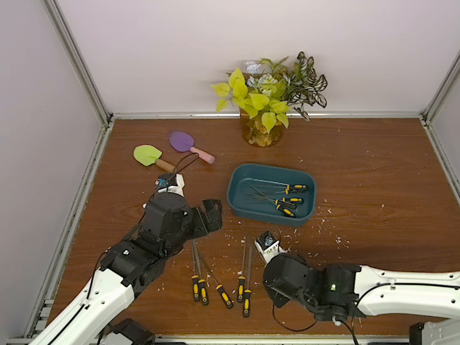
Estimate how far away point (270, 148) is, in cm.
115.2
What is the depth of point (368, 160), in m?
1.124
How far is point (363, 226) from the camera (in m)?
0.967
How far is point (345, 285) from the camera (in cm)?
55.5
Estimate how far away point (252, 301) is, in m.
0.832
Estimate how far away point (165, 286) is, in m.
0.864
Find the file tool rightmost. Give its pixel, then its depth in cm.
(295, 187), 101.0 cm
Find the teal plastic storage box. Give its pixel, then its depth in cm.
(277, 197), 100.9 cm
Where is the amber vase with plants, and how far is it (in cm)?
(262, 120), 96.5 cm
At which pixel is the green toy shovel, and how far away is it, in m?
(146, 155), 1.134 m
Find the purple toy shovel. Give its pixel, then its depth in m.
(181, 141), 1.171 m
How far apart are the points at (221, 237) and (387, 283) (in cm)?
51.7
